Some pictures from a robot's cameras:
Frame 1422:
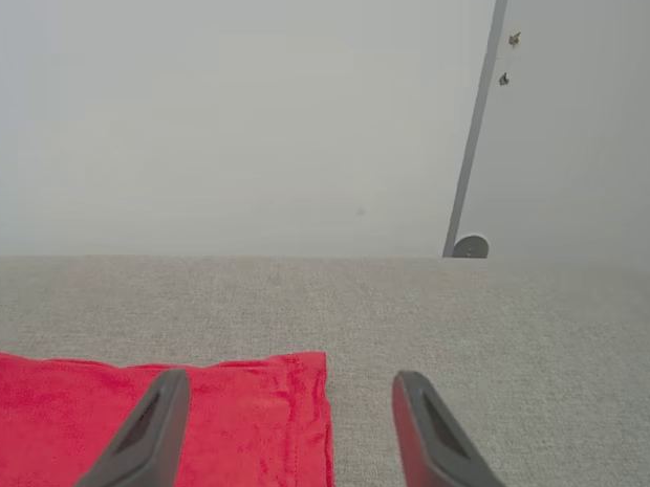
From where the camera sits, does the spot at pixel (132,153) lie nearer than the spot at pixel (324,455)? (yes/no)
no

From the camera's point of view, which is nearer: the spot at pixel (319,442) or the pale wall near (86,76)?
the spot at pixel (319,442)

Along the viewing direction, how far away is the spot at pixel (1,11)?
45.6 cm

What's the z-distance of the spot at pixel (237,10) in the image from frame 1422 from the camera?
47.3 cm

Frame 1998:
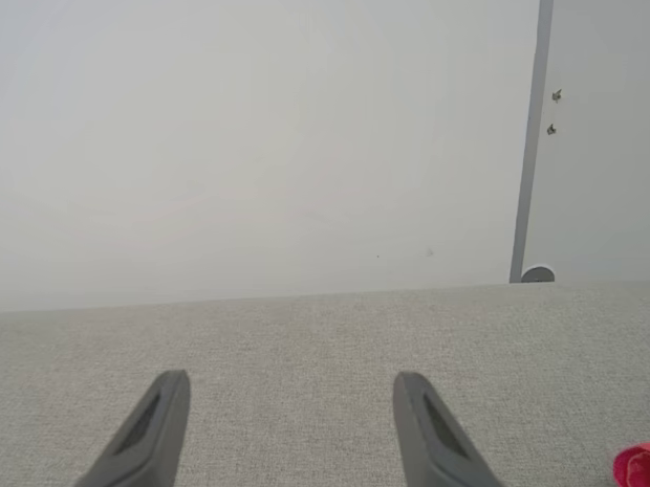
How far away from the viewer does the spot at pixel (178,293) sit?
68.8 cm

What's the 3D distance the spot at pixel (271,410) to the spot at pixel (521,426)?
14.7 cm

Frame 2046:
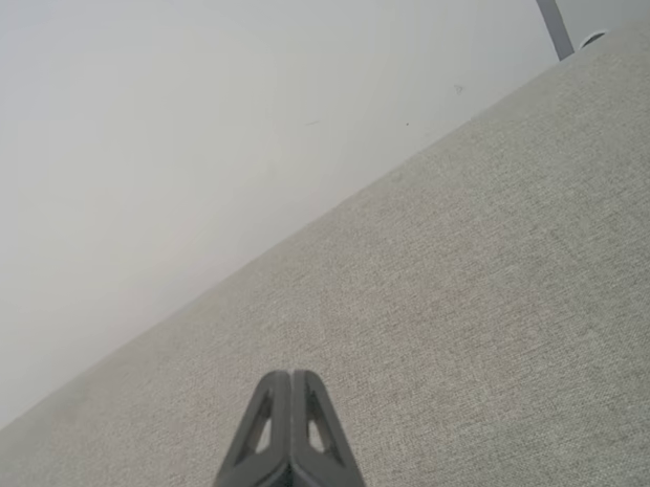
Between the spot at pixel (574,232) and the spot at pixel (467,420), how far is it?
10.5 cm

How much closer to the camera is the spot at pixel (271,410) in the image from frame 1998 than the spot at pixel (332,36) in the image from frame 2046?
24.5 cm

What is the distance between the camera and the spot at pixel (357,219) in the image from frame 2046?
38.9 cm

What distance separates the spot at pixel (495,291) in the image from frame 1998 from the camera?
46.0 cm

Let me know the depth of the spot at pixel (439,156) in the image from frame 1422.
55.8 cm

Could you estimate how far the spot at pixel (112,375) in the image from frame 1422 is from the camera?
24.9 cm

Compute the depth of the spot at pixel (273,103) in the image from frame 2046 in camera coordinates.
58.6 cm

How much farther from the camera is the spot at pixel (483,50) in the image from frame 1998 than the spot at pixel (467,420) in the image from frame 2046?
36.7 cm

